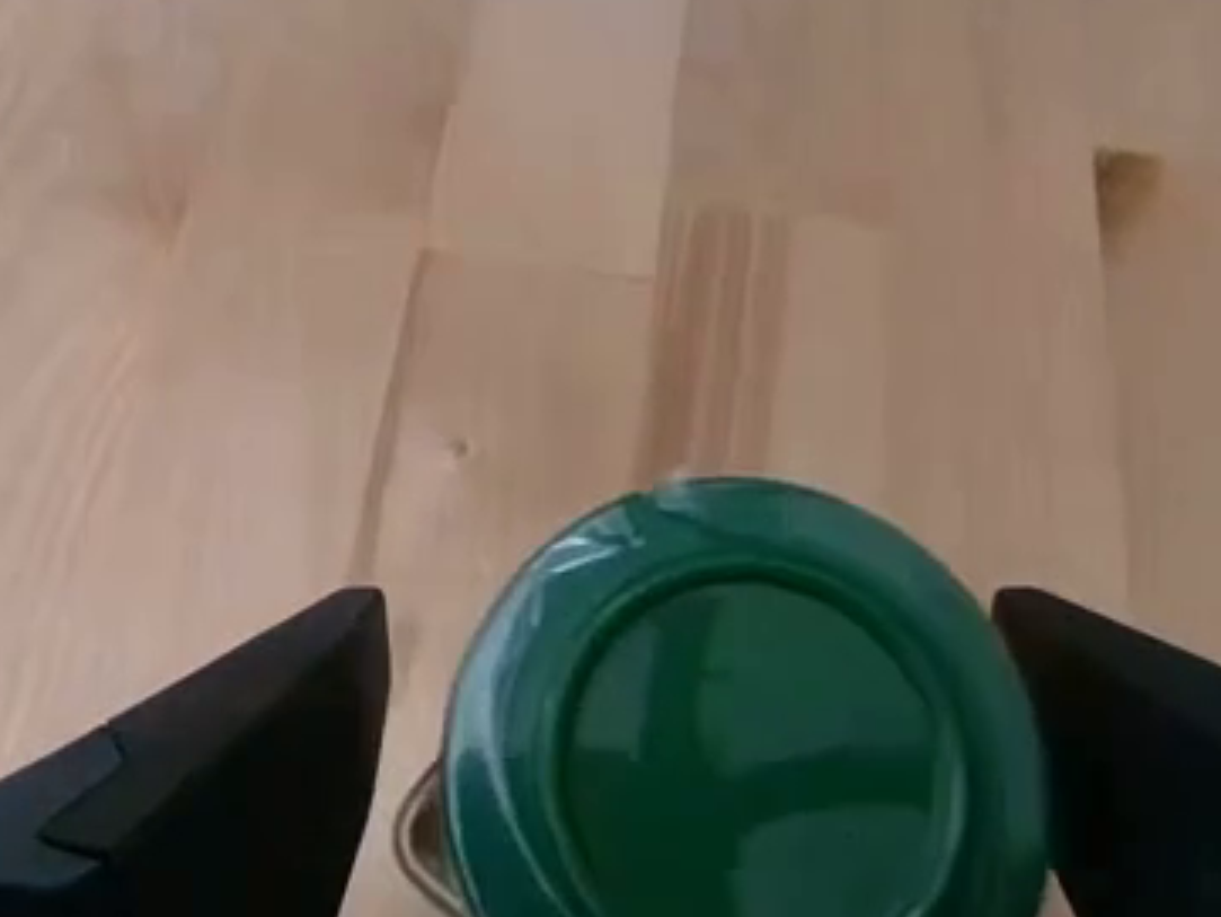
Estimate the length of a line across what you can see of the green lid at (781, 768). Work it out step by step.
Actual size ≈ 4.6 cm
Edge pixels: (444, 772), (1039, 765)
Size in pixels = √((1039 − 444)² + (772 − 765)²) = 595 px
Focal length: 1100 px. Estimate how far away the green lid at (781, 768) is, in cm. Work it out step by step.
Distance from the camera = focal length × actual size ÷ size in pixels = 1100 × 4.6 ÷ 595 = 8.5 cm
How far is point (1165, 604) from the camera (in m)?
0.200
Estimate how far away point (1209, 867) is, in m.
0.074
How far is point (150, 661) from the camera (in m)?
0.181
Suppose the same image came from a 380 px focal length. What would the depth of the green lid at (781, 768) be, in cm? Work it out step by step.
Distance from the camera = focal length × actual size ÷ size in pixels = 380 × 4.6 ÷ 595 = 2.9 cm
